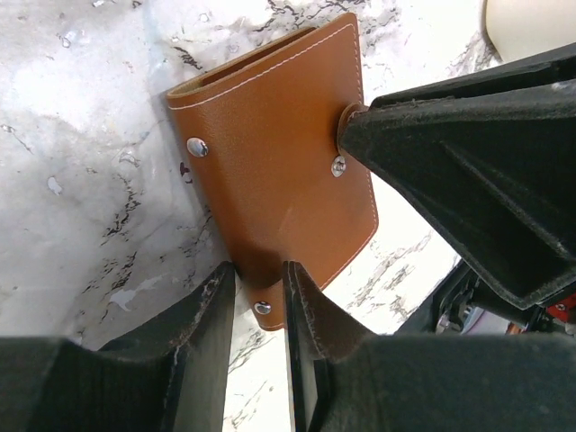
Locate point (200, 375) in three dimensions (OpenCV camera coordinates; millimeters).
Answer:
(-18, 34, 81)

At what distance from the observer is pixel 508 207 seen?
114 mm

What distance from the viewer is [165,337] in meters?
0.076

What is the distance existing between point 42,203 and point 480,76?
0.134 metres

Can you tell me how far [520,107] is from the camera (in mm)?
99

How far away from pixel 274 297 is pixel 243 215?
4.5 cm

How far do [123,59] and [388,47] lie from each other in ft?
0.441

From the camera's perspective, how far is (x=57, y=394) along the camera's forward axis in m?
0.035

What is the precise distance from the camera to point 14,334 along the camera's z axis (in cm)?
10.4

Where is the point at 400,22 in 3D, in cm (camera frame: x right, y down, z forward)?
(5.5, -9.5, 19.2)

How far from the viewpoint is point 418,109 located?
121 mm

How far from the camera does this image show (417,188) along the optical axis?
0.427 ft

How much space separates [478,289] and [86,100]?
432 millimetres

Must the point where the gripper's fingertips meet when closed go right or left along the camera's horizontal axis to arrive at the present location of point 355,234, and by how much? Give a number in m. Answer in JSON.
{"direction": "right", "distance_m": 0.042}

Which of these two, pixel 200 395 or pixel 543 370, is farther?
pixel 200 395

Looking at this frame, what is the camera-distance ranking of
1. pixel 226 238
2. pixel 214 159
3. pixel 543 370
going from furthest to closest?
pixel 226 238
pixel 214 159
pixel 543 370

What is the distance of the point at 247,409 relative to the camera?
0.660ft

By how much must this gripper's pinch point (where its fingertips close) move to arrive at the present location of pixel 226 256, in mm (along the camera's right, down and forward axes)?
(-14, -5, 6)

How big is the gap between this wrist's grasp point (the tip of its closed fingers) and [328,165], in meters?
0.049

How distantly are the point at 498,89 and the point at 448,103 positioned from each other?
0.065ft

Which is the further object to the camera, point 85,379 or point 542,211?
point 542,211

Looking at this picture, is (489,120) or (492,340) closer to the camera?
(492,340)

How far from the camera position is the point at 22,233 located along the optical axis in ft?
0.320

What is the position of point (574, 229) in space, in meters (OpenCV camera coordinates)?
(0.076, 0.003, 0.104)

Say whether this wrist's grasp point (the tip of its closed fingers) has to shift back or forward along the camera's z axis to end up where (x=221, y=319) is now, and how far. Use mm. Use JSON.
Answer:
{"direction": "back", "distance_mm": 35}

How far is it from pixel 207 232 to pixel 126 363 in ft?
0.336

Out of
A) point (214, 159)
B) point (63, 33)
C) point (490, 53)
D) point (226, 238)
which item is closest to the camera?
point (63, 33)
